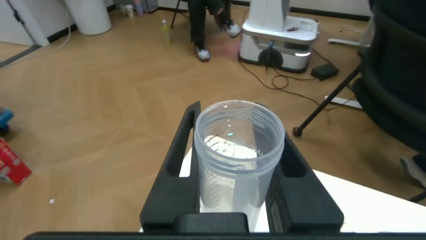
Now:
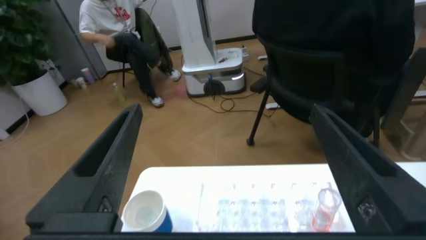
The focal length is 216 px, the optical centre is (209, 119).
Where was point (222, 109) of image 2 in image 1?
[273, 85]
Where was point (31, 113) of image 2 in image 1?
[74, 28]
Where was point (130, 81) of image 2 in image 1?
[179, 24]
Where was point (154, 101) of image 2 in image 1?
[200, 53]
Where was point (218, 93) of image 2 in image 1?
[273, 66]
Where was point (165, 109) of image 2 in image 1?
[209, 65]
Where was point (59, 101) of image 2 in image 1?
[104, 24]
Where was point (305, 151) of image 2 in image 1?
[358, 164]
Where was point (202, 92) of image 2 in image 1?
[256, 59]
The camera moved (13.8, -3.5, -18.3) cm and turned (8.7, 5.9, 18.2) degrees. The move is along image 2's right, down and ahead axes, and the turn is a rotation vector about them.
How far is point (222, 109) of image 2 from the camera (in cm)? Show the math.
Same point in image 1: (273, 85)
Lens distortion: small
Without the rotation = (273, 85) rotated by (-8.7, -5.9, -18.2) degrees = (241, 104)
Parallax in x = 241 - 222 = 19 px
Pixels from centre = 241 - 209 = 32 px
Depth = (focal length · move right - pixels from centre · move ahead) / parallax = (216 · 13.8 - 32 · (-18.3)) / 19 = (2980.8 - (-585.6)) / 19 = 3566.4 / 19 = 187.7 cm
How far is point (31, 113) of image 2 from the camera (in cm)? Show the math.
Same point in image 1: (74, 28)
Lens distortion: small
Without the rotation = (74, 28) rotated by (-8.7, -5.9, -18.2) degrees = (29, 110)
Parallax in y = 110 - 113 = -3 px, too small to triangulate
Depth by eye ≈ 246.2 cm
